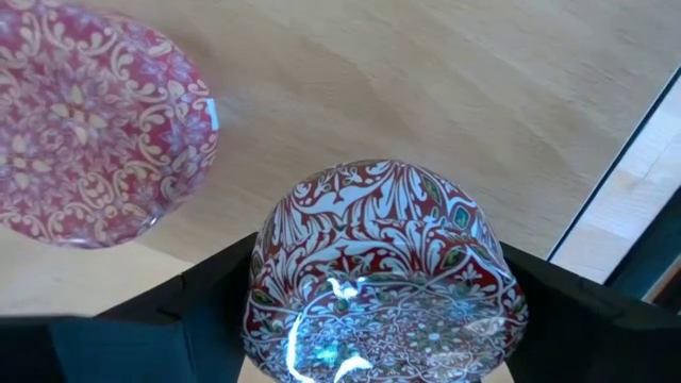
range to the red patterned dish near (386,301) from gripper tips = 39 mm
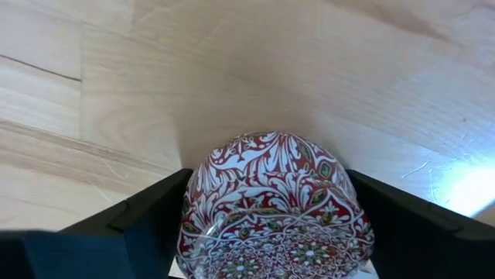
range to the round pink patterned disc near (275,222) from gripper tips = 37 mm
